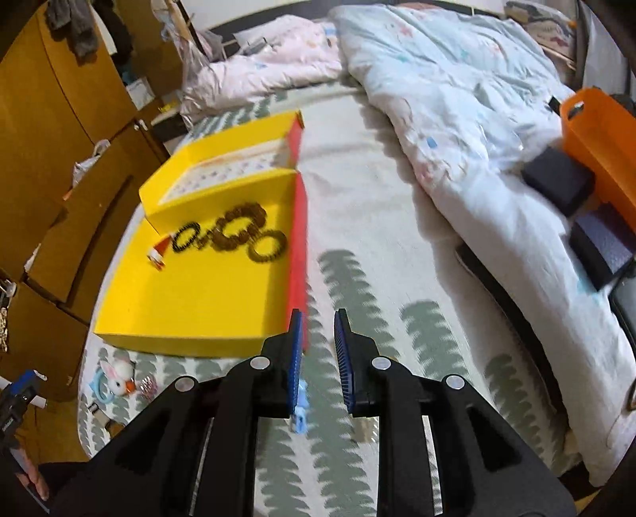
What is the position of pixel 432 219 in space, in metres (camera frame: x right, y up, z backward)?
(0.167, 0.050, -0.317)

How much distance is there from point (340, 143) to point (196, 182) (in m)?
0.30

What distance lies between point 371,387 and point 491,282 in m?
0.27

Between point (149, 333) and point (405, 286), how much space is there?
0.36m

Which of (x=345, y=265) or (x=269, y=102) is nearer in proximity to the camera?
(x=345, y=265)

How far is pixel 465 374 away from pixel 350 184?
32.0 cm

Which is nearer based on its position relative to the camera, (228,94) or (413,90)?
(413,90)

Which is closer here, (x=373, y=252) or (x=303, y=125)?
(x=373, y=252)

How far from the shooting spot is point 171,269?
1.192ft

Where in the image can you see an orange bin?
(600, 135)

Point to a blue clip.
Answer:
(300, 414)

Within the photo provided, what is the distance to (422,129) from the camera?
1.166 feet

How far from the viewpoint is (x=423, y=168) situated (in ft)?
1.08

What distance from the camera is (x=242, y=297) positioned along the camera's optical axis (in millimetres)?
294

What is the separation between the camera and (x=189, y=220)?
419mm

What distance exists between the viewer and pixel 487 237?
0.722 feet

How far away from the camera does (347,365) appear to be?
8.2 centimetres

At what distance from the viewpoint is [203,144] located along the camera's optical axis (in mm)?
557

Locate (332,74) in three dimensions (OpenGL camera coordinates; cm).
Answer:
(6.9, 67.6, -73.9)
